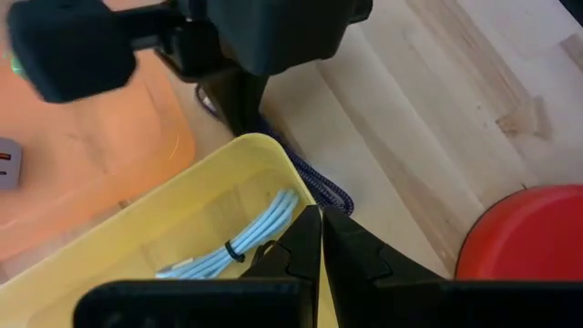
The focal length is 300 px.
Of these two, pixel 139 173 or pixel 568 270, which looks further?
pixel 139 173

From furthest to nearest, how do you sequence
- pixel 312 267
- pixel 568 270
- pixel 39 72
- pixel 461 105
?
pixel 461 105 → pixel 568 270 → pixel 39 72 → pixel 312 267

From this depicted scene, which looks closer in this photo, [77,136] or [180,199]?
[180,199]

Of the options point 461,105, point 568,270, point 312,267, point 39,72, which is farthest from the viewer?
point 461,105

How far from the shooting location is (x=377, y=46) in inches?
9.07

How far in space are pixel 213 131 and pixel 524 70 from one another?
9.44 inches

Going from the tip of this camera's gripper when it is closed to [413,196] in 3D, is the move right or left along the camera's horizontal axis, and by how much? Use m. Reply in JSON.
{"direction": "right", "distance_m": 0.075}

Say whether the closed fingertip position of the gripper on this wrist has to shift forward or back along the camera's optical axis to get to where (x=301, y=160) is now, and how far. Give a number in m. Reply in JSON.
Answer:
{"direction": "forward", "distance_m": 0.105}

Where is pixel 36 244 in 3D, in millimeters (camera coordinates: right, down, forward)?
(-198, 60, 225)

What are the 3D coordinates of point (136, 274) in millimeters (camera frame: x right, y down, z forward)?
(-115, 79, 214)

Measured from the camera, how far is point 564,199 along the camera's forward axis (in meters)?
0.19

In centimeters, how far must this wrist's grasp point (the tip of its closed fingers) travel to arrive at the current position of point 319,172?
10.9

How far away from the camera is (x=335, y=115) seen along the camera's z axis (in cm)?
22.3

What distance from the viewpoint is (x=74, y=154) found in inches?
9.25

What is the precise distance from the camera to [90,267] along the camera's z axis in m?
0.20

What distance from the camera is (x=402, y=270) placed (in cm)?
6.1

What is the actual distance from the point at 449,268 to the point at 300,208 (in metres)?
0.11

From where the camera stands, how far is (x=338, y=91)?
0.23 metres

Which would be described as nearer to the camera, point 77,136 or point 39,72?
point 39,72

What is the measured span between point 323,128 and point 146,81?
0.494ft

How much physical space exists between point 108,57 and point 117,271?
0.17 m

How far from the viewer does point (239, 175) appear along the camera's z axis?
8.27 inches

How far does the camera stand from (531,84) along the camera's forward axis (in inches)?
8.56

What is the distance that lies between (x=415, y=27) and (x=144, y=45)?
19.8cm

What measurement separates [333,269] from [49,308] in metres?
0.24

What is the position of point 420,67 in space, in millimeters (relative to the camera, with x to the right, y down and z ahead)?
(97, -76, 225)

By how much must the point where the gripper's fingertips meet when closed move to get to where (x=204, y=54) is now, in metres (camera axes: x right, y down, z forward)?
(-0.054, -0.074, 0.034)
